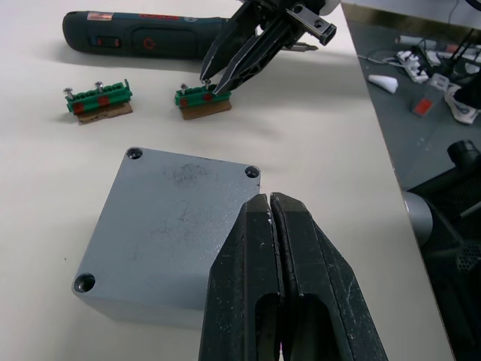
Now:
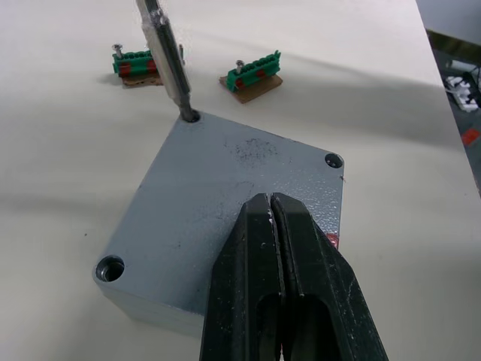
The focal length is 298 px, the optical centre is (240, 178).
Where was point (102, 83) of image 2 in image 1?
[59, 122]
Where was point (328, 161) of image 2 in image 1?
[248, 172]
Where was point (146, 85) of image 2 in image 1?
[100, 119]
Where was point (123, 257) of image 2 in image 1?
[93, 273]
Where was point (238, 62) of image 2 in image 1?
[182, 86]
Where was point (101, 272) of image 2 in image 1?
[79, 286]
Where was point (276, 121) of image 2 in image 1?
[218, 134]
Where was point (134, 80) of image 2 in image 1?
[89, 116]
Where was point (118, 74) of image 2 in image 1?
[73, 113]
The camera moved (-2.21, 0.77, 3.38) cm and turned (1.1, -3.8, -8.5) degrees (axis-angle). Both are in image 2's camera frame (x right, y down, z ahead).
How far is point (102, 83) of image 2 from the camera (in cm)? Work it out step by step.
Same point in image 1: (59, 122)
Lens distortion: small
Without the rotation = (59, 122) rotated by (-1.1, 3.8, 8.5) degrees = (95, 106)
Disparity in y = 106 - 83 = 23 px
Pixels from centre = 106 - 178 = -72 px
Depth = (focal length * move down - pixels from centre * move ahead) / disparity = (298 * 0.77 - (-72) * 3.38) / 23 = (229.46 - (-243.36)) / 23 = 472.82 / 23 = 20.6 cm
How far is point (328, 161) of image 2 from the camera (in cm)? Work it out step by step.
Same point in image 1: (248, 172)
Lens distortion: small
Without the rotation = (248, 172) rotated by (-1.1, 3.8, 8.5) degrees = (268, 180)
Disparity in x = 268 - 328 = -60 px
Pixels from centre = 268 - 240 = 28 px
Depth = (focal length * move right - pixels from centre * move ahead) / disparity = (298 * (-2.21) - 28 * 3.38) / (-60) = (-658.58 - 94.64) / (-60) = -753.22 / (-60) = 12.6 cm
